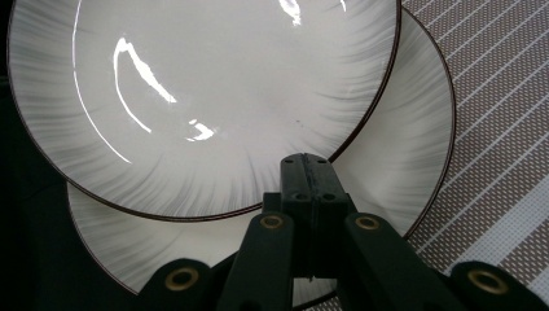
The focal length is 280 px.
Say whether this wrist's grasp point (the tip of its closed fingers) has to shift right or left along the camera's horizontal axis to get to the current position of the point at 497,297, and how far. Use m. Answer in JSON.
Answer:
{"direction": "right", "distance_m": 0.029}

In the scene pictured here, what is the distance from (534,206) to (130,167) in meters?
0.19

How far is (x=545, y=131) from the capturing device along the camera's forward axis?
0.458ft

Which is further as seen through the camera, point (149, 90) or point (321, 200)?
point (149, 90)

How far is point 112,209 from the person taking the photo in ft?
0.42

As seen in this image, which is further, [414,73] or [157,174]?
[157,174]

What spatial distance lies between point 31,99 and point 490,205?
0.752ft

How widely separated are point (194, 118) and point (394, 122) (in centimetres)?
10.7

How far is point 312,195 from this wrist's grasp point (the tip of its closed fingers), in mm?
37

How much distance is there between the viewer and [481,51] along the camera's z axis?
16.5 centimetres

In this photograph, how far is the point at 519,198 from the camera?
0.425ft

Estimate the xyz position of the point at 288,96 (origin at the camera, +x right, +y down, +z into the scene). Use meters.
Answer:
(0.008, -0.032, 0.156)

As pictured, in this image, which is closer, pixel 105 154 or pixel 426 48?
pixel 426 48

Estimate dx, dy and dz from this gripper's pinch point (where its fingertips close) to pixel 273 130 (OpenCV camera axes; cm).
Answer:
(-0.9, -2.0, 3.8)

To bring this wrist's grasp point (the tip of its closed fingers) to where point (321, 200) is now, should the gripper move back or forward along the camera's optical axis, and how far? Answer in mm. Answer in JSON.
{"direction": "back", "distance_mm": 40}

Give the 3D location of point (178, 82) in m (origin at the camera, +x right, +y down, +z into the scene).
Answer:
(-0.058, -0.044, 0.169)

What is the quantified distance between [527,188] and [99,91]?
23.0 centimetres

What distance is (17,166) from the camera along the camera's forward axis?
214 mm

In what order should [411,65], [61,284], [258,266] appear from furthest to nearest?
[61,284], [411,65], [258,266]

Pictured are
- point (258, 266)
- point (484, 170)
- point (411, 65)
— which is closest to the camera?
point (258, 266)

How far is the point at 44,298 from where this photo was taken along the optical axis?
16.7 centimetres

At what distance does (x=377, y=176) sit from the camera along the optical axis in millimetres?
96

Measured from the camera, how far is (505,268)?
119 mm

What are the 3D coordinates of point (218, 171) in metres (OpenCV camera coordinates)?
(-0.028, 0.008, 0.143)

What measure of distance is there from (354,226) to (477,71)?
5.92 inches

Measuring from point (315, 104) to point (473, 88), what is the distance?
9.2 cm

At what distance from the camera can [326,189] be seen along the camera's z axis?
0.08 meters
